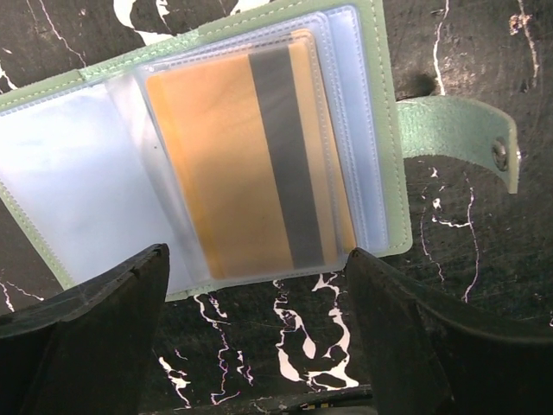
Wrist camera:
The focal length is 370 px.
Prompt: Roughly how far is the spot at (187, 165) from the spot at (298, 266) in the actual scene?
Options: 39mm | 63mm | 101mm
Response: 63mm

Prompt: The spot at (347, 339): more than 300mm from the lens or not?
Options: Yes | No
Response: No

Prompt: Please tell me the depth of the spot at (74, 361) as seen from the camera.
Options: 112mm | 76mm
Response: 76mm

Prompt: From where this photo was taken, how far away is the spot at (480, 75)?
Options: 61mm | 129mm
Response: 129mm

Prompt: is the camera less than 200mm away from the spot at (187, 165)
Options: No | Yes
Response: Yes

Prompt: What's the depth of the spot at (298, 266) in this frame?
Options: 160mm | 111mm
Response: 160mm

Prompt: So which is further, the spot at (161, 88) or the spot at (550, 277)?
Options: the spot at (161, 88) | the spot at (550, 277)
Response: the spot at (550, 277)

Prompt: Calculate the distance from the spot at (347, 339) to the spot at (480, 75).
Options: 130mm | 280mm
Response: 130mm

